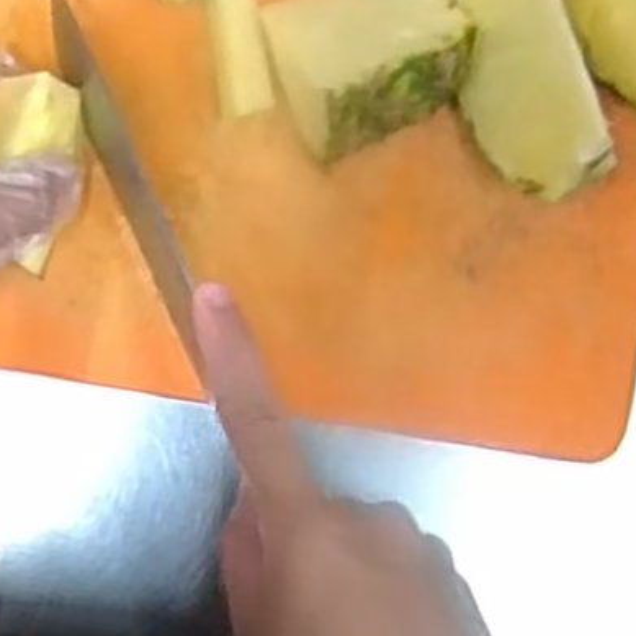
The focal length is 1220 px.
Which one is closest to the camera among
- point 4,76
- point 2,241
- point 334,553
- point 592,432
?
point 334,553

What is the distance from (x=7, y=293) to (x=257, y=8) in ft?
0.42

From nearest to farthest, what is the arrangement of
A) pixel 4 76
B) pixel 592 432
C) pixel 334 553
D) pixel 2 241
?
1. pixel 334 553
2. pixel 2 241
3. pixel 4 76
4. pixel 592 432

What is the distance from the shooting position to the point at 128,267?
16.18 inches

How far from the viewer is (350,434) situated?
0.42m

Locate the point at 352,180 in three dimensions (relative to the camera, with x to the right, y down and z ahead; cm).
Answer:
(1.1, -4.6, 42.1)

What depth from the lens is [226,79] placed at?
411mm

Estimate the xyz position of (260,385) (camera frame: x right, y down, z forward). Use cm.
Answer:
(-1.6, 1.9, 34.6)

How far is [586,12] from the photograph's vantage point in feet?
1.37

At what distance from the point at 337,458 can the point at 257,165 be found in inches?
4.11

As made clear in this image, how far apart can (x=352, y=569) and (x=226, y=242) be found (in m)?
0.14

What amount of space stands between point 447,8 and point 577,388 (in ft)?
0.44

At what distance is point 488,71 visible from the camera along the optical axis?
40.5 centimetres

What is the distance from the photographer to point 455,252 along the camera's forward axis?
0.43m

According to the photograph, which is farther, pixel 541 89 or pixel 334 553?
pixel 541 89

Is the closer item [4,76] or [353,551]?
[353,551]

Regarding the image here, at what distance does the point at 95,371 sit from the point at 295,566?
12.1 cm

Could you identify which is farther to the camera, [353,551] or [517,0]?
[517,0]

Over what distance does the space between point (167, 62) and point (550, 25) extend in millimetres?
125

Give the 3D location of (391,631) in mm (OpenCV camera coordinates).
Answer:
(19, 81, 316)

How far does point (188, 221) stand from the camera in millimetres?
421

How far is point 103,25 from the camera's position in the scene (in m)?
0.41

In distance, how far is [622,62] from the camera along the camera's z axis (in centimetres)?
41.4
